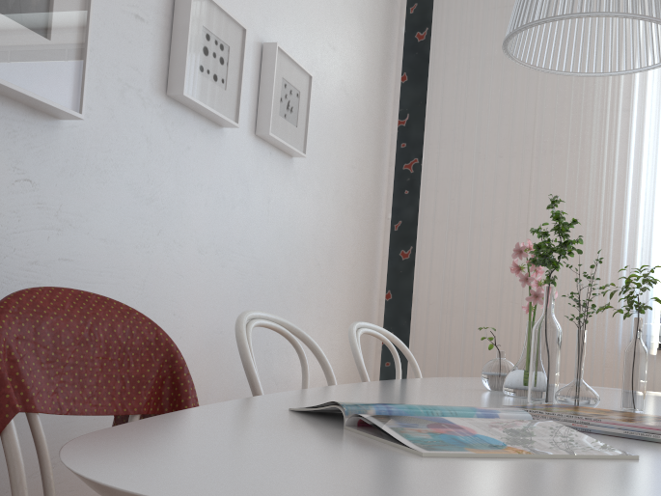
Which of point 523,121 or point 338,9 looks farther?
point 523,121

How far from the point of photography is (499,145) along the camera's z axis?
3.71 m

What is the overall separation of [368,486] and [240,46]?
1.85 m

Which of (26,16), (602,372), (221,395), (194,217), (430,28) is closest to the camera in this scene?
(26,16)

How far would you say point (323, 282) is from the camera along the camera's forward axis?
124 inches

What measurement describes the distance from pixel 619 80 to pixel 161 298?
2.38 metres

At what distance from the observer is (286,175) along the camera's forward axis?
278cm

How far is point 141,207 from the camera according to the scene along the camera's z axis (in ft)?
6.44

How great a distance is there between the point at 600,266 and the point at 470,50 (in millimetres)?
1101

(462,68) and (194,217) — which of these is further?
(462,68)

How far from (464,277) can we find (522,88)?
85 cm

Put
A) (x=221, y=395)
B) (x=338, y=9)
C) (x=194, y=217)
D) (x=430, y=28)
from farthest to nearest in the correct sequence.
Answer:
(x=430, y=28)
(x=338, y=9)
(x=221, y=395)
(x=194, y=217)

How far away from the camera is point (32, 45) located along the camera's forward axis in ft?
5.02

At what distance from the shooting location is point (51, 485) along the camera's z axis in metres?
1.28

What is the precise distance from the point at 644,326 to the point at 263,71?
1.91 m

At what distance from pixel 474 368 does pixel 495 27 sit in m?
1.48

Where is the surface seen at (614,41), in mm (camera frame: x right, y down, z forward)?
(1182, -859, 3602)

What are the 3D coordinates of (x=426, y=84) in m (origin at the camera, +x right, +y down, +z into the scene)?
(0.44, -0.74, 3.95)

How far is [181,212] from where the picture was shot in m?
2.14

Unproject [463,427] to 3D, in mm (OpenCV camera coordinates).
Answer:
(150, 203, 950)

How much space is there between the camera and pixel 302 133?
2.78m

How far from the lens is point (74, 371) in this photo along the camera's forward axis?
1.36 meters

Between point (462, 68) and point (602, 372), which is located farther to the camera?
point (462, 68)
